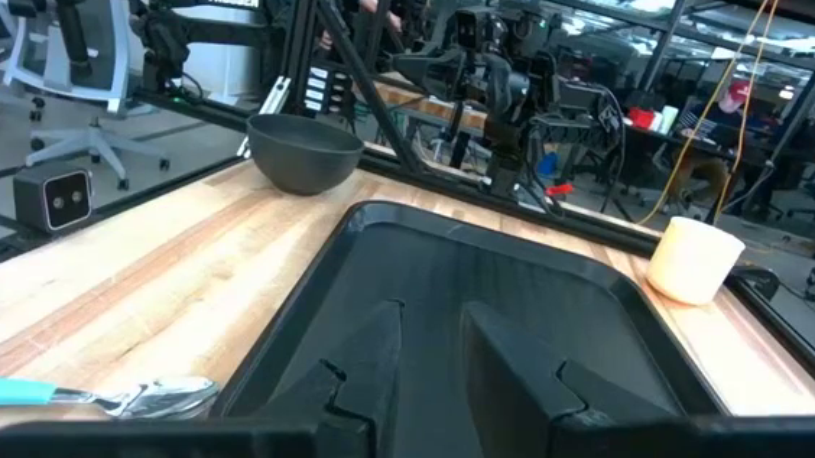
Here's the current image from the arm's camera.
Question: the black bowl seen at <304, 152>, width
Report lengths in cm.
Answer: about 12.7 centimeters

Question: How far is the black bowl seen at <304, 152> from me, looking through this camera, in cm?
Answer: about 54.8 centimeters

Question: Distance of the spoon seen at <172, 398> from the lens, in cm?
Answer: about 25.7 centimeters

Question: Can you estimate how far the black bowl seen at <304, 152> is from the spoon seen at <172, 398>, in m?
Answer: about 0.350 meters

